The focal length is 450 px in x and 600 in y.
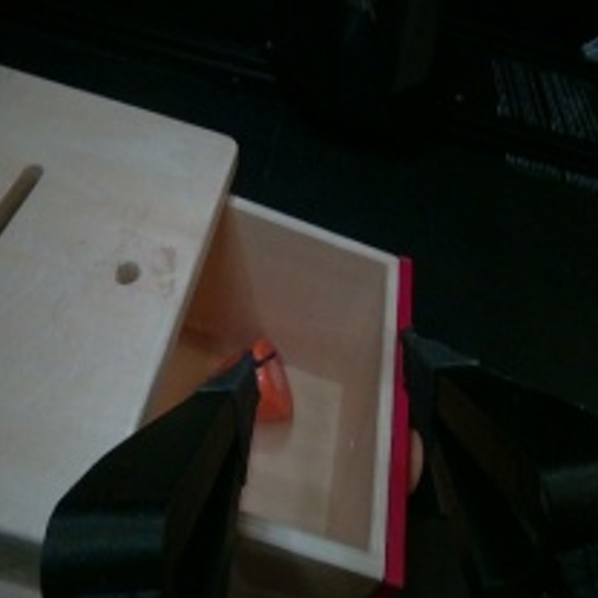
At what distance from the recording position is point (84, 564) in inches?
2.78

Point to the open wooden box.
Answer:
(314,357)

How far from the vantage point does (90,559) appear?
7.1cm

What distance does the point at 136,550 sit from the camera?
0.070 metres

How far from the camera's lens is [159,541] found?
0.070 metres

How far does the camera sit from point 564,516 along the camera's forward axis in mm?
69

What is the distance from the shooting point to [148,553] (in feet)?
0.231
